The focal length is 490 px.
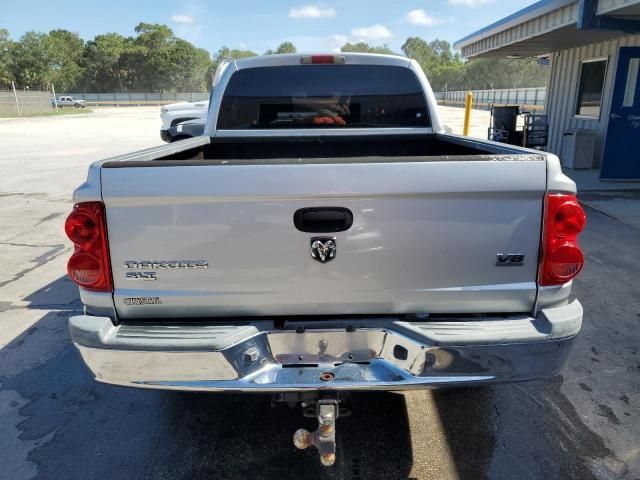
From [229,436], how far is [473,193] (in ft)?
6.43

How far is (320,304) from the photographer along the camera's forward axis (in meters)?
2.24

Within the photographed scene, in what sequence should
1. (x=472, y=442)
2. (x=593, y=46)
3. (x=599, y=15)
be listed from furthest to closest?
(x=593, y=46), (x=599, y=15), (x=472, y=442)

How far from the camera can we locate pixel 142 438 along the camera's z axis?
2863mm

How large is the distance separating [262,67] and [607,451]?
3.59 m

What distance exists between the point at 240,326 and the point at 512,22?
39.7 ft

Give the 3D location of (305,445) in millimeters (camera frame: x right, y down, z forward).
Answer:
(-65, 917, 2178)

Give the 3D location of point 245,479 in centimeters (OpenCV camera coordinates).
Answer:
(-39, 124, 253)

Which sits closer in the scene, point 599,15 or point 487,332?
point 487,332

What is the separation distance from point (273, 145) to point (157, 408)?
6.89 ft

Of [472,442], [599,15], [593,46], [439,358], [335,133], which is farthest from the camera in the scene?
[593,46]

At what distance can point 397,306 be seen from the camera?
227cm

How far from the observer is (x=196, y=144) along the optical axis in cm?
350

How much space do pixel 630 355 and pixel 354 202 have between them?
2937 millimetres

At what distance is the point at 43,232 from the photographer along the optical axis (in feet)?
24.1

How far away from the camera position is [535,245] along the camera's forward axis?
7.15 ft

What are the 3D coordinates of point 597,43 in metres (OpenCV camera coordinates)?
(6.62, -4.68, 11.63)

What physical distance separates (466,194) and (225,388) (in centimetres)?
135

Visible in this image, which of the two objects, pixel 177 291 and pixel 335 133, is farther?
pixel 335 133

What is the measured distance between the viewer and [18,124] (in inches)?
1350

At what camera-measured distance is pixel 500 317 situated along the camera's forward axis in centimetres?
229

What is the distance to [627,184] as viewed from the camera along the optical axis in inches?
400

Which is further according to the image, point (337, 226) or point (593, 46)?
point (593, 46)
